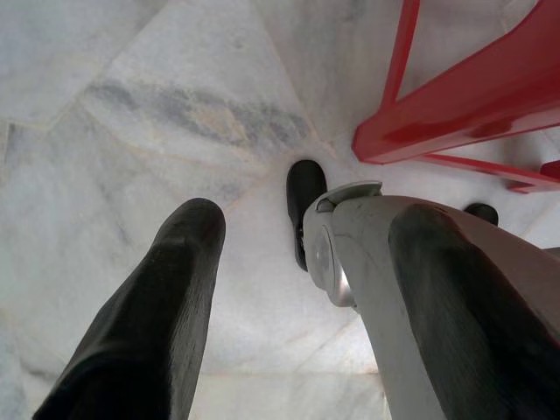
The nearer to the camera, of the spot at <419, 151> and the spot at <223, 351>, is the spot at <419, 151>.
The spot at <360, 86> lies at roughly 616 millimetres from the camera.
Relative to the camera, the spot at <74, 189> sits at a depth of 643 millimetres.
